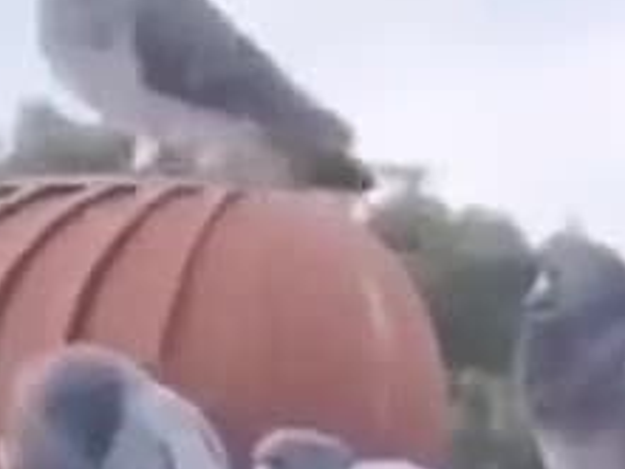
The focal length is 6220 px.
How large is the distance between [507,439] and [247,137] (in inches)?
568

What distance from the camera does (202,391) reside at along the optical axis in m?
10.7

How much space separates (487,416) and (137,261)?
15.3m

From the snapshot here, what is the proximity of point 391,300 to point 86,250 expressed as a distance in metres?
0.59

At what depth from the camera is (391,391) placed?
10.9 metres

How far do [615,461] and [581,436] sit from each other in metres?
0.06

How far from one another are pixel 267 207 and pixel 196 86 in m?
0.38

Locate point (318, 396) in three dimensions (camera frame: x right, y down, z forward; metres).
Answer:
(0.01, 0.28, 10.75)

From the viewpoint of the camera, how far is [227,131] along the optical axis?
11.2 meters

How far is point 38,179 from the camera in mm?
11460

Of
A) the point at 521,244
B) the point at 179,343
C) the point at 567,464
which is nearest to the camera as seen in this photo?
the point at 567,464

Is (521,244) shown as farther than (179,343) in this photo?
Yes

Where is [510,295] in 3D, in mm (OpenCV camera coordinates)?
(891, 274, 28020)

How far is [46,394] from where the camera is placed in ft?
30.1

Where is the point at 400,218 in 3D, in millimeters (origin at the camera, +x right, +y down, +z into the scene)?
(412, -73, 29274)

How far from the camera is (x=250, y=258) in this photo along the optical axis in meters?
10.7

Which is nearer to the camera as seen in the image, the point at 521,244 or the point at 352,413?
the point at 352,413

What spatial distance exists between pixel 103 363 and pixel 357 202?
2.27m

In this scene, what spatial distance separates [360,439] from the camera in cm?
1076

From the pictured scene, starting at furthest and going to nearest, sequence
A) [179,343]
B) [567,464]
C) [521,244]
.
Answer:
[521,244], [179,343], [567,464]

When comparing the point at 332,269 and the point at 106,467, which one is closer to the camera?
the point at 106,467

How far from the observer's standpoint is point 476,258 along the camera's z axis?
28.6 metres

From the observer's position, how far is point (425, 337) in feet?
36.5
